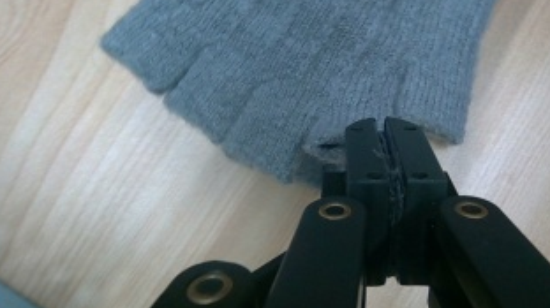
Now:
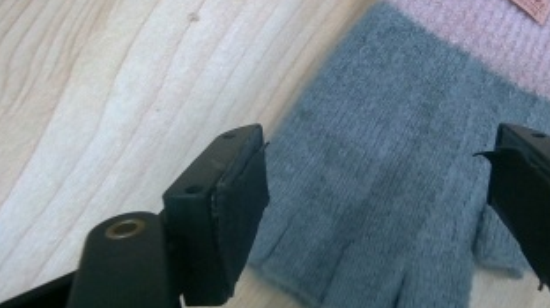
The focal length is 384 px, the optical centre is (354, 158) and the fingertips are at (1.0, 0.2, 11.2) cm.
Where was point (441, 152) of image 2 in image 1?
[368, 1]
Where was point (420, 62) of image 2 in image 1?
out of view
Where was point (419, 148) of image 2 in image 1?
out of view
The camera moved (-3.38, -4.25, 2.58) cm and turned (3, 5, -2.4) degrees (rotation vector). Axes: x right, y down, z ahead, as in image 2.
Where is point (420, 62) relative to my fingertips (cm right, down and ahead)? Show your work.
Match in image 1: out of view, so can't triangulate
Depth ≈ 15.2 cm
Right of the camera = (x - centre x) · depth / focal length = (420 - 354) · 15.2 / 384 = 2.6 cm
Down from the camera = (y - centre y) · depth / focal length = (62 - 158) · 15.2 / 384 = -3.8 cm
From the fingertips = (right, down, depth) - fingertips = (2.6, -3.8, 15.2) - (1.0, 0.2, 11.2) = (1.6, -4.0, 4.0) cm
Between the fingers? no
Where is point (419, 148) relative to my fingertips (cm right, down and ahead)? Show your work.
Match in image 1: out of view, so can't triangulate
Depth ≈ 14.5 cm
Right of the camera = (x - centre x) · depth / focal length = (419 - 354) · 14.5 / 384 = 2.5 cm
Down from the camera = (y - centre y) · depth / focal length = (148 - 158) · 14.5 / 384 = -0.4 cm
From the fingertips = (right, down, depth) - fingertips = (2.5, -0.4, 14.5) - (1.0, 0.2, 11.2) = (1.5, -0.6, 3.3) cm
Between the fingers? no
